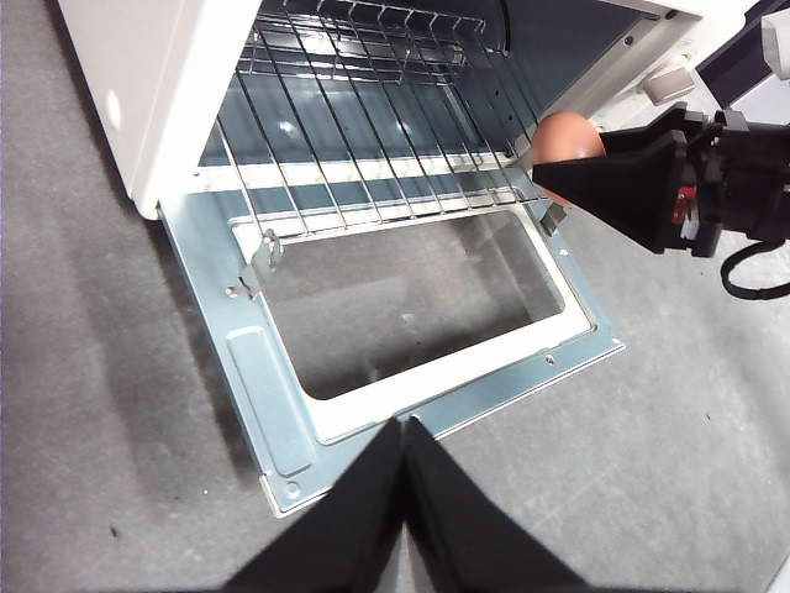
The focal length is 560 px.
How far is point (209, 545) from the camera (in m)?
0.26
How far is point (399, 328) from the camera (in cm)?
37.4
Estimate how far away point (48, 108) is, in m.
0.31
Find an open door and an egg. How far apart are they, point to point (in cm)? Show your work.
Open door: at (248, 372), depth ≈ 26.1 cm
Egg: at (567, 135), depth ≈ 33.5 cm
Offset across the image ≈ 21.4 cm
Depth offset = 33.5 - 26.1 = 7.4 cm
Straight-line distance = sqrt(offset across the image^2 + depth offset^2) = sqrt(21.4^2 + 7.4^2) = 22.6 cm
